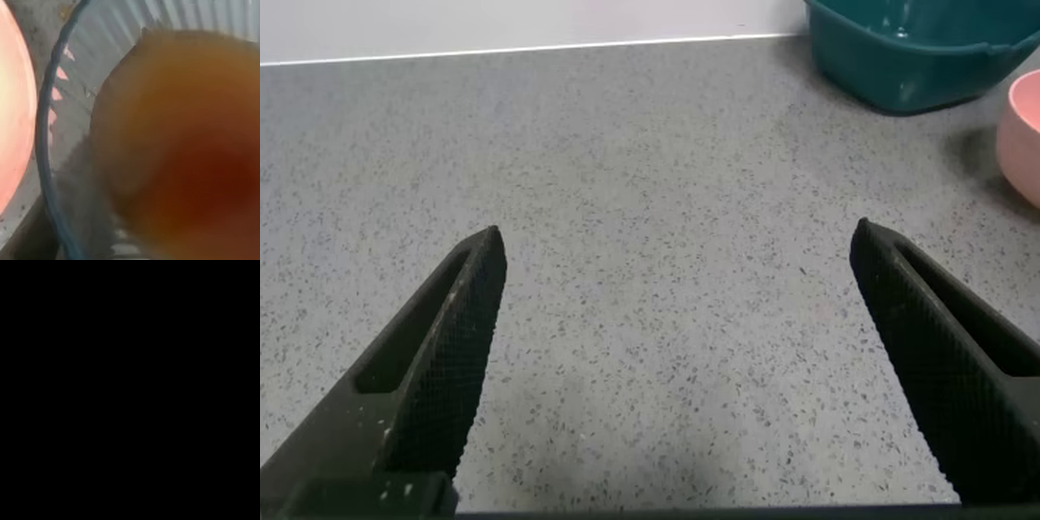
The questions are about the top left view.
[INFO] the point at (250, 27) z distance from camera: 11.5 cm
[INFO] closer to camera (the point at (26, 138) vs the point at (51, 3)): the point at (26, 138)
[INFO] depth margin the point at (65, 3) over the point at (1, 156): 8.2 cm
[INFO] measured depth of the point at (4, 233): 24.7 cm
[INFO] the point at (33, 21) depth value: 26.8 cm
